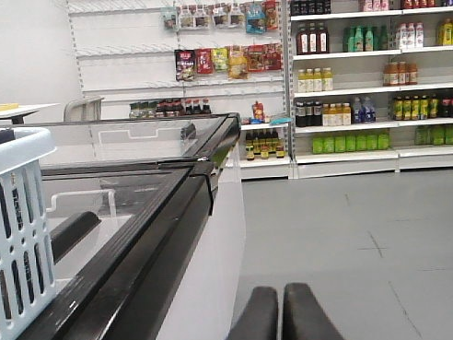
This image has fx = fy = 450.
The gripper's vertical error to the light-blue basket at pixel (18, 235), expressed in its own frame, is 8.1 centimetres down.
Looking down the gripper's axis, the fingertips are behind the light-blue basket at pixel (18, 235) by 21.8 centimetres.
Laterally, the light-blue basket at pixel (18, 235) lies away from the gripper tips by 19.7 centimetres left.
